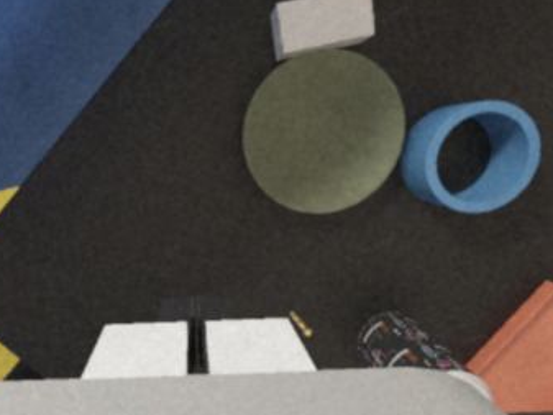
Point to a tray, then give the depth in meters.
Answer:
(550, 353), 0.502 meters

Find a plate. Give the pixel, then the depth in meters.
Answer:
(324, 130), 0.421 meters

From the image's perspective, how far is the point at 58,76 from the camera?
567 millimetres

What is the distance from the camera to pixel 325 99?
1.366 feet

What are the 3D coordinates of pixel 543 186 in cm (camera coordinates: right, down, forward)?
(24.7, -1.7, 47.1)

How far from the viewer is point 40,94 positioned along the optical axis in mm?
554

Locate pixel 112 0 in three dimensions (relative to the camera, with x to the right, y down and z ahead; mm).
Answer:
(-230, -283, 555)

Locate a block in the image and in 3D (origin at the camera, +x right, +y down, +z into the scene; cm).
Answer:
(322,22), at (3.1, -15.2, 37.4)

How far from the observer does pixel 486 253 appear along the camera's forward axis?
0.474 metres

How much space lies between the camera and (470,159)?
454mm

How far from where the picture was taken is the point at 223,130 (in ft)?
1.338

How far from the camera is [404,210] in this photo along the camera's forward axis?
452 mm

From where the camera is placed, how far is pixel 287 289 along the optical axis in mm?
445
